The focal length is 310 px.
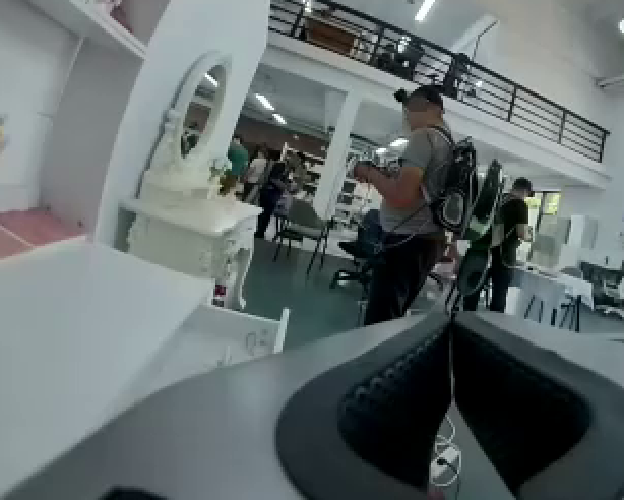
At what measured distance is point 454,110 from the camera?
397.3 cm

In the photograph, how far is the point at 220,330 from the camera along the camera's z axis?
0.877m

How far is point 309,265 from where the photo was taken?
13.114 ft

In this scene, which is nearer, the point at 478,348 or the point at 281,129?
the point at 478,348

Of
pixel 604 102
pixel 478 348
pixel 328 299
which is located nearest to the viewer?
pixel 478 348

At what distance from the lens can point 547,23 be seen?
3.271 metres

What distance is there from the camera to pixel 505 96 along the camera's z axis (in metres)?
3.925

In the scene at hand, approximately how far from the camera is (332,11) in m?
4.000

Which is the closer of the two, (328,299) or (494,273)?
(494,273)

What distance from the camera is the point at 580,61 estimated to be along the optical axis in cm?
339.4

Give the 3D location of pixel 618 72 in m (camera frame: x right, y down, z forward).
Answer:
(5.689, -3.255, 3.178)

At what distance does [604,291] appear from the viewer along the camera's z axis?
3.520 m

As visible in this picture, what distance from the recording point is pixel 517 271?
95.69 inches

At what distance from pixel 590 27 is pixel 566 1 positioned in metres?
0.785

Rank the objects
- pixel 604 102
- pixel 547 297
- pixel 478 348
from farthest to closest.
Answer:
pixel 604 102 > pixel 547 297 > pixel 478 348

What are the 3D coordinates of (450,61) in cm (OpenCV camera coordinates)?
(200.9, -296.5, 390.3)

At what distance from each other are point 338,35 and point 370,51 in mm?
559

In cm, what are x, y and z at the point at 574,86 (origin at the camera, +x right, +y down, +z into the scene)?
(469.2, -292.7, 368.1)

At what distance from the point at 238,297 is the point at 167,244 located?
1.087 metres

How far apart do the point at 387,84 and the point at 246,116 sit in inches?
133.77

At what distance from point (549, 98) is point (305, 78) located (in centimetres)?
434.6

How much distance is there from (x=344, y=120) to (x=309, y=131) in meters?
1.816
